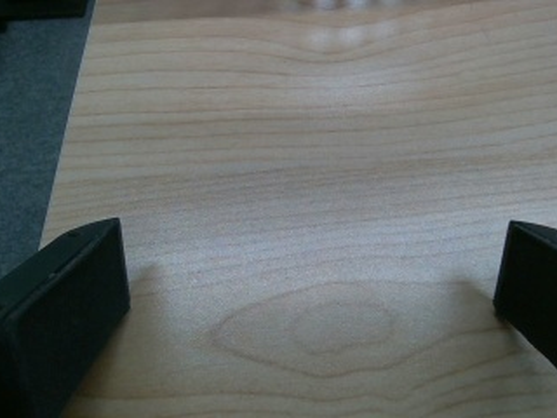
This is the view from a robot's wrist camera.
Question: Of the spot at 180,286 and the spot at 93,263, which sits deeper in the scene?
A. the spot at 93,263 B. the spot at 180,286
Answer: B

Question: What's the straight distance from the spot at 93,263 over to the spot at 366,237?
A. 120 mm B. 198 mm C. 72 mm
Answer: C

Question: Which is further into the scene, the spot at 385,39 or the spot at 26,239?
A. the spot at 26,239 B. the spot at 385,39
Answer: A

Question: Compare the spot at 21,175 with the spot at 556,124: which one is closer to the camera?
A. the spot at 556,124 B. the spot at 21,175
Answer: A

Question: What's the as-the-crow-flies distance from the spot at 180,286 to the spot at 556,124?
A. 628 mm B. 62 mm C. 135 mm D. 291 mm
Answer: C

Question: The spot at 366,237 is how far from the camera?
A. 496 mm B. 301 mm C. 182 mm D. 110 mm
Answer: D

